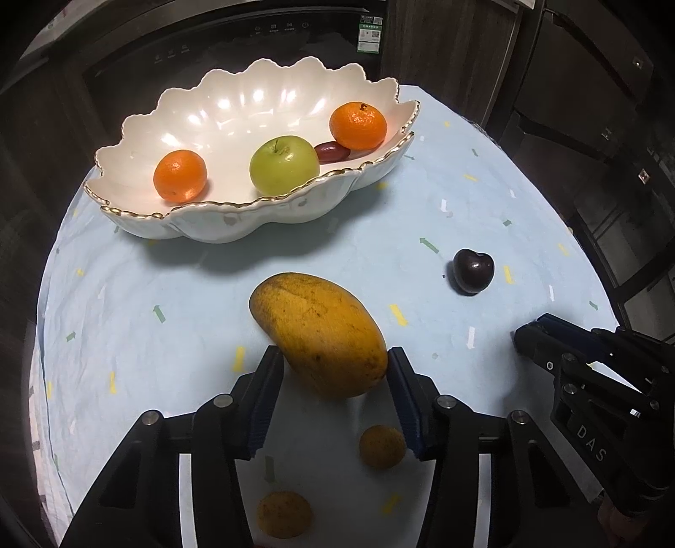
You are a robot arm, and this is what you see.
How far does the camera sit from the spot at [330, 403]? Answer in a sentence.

The spot at [330, 403] sits 12.4 cm from the camera.

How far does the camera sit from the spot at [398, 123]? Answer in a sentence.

The spot at [398, 123] sits 17.1 cm from the camera.

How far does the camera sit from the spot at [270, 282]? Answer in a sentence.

The spot at [270, 282] sits 12.8 cm from the camera.

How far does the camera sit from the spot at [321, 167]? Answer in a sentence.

The spot at [321, 167] sits 20.3 cm from the camera.

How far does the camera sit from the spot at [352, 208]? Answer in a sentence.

The spot at [352, 208] sits 18.9 cm from the camera.

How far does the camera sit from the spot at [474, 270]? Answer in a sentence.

The spot at [474, 270] sits 14.3 cm from the camera.

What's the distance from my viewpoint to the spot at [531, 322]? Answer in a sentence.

Relative to the camera, the spot at [531, 322] sits at a depth of 13.4 cm.

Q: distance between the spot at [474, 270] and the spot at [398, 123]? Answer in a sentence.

The 3D distance between the spot at [474, 270] and the spot at [398, 123] comes to 12.7 cm.

